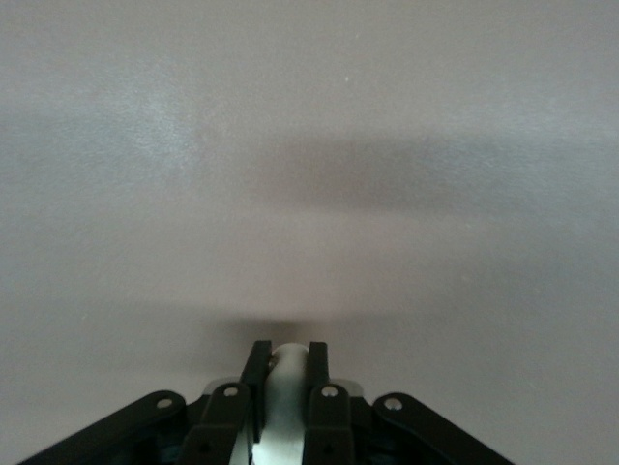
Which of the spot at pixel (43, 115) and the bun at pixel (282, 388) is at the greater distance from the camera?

the spot at pixel (43, 115)

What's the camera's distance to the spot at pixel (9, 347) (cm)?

17.5 centimeters

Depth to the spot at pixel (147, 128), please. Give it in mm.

157 millimeters

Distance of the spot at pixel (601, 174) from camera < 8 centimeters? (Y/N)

N

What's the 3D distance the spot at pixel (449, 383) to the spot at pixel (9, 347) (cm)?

21.3 centimeters

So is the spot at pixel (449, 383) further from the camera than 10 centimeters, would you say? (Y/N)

Y

